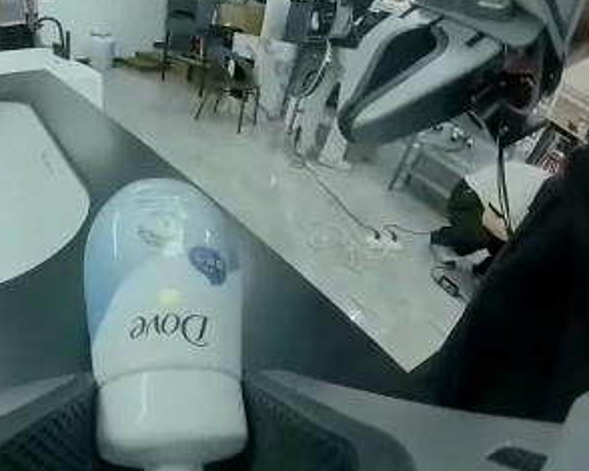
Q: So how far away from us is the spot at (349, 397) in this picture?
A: Estimated at 7 cm.
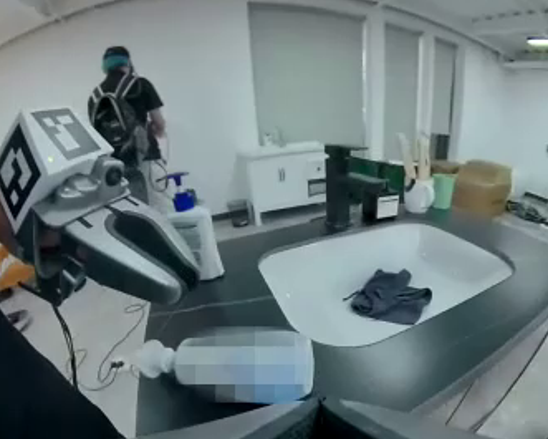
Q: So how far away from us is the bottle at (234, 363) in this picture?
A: Estimated at 18 cm.
